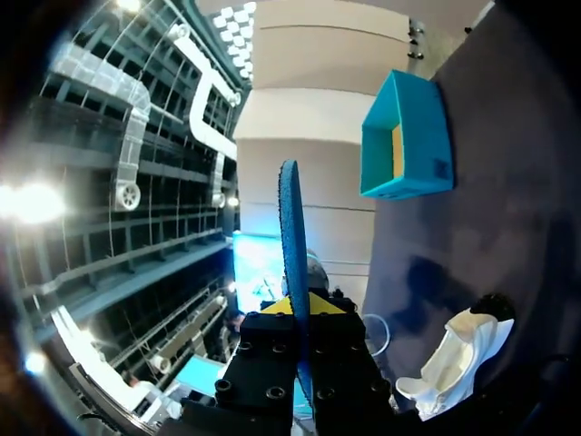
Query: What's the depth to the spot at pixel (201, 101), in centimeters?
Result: 384.7
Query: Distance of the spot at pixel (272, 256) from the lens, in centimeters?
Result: 176.9
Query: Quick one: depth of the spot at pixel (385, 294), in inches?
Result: 26.9
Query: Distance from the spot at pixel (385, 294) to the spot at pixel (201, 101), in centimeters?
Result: 567.7
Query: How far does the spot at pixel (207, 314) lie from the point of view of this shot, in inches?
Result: 226.2
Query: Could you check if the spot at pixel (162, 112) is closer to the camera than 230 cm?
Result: No.
